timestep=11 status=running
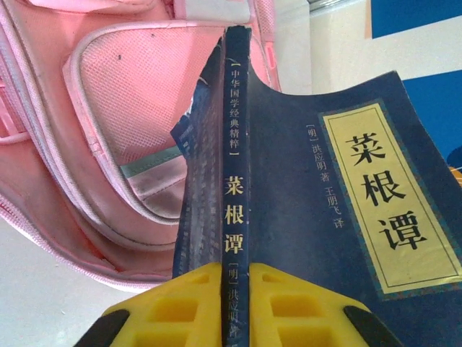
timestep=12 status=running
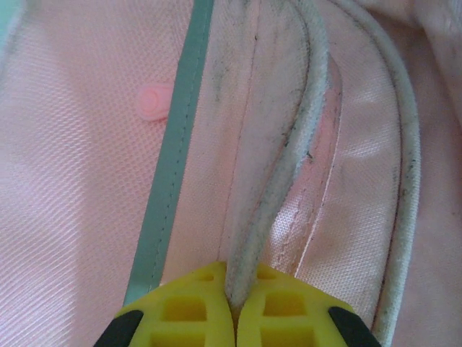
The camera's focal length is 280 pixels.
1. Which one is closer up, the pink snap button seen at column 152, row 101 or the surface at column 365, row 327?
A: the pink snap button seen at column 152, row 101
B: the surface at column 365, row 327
B: the surface at column 365, row 327
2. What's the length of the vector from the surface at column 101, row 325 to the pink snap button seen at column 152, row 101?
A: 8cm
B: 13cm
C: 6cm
A: 8cm
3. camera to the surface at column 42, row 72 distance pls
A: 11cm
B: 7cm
A: 11cm
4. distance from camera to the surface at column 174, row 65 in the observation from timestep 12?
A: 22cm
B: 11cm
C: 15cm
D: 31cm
B: 11cm
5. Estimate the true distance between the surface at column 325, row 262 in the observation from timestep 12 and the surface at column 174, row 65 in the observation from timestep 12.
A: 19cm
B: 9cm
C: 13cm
B: 9cm
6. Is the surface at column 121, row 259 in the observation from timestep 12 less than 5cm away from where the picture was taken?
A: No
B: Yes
A: No
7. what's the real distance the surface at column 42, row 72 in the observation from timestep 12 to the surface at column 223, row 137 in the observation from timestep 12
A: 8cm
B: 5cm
A: 8cm
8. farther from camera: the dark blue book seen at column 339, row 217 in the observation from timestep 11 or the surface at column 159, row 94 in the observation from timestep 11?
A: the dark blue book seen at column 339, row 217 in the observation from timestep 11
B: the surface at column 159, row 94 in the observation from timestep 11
B: the surface at column 159, row 94 in the observation from timestep 11
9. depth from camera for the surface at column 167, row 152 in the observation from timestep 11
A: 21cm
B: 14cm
A: 21cm
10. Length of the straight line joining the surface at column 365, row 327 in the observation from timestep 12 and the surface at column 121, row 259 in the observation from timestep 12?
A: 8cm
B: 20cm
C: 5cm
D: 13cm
A: 8cm
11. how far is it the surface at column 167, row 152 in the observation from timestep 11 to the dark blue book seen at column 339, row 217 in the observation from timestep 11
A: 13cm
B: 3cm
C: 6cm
A: 13cm
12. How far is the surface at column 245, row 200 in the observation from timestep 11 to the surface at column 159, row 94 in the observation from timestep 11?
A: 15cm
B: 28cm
A: 15cm
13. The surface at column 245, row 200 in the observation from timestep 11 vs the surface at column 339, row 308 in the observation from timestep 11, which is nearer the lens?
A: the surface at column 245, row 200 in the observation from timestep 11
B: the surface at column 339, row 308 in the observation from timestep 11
B: the surface at column 339, row 308 in the observation from timestep 11
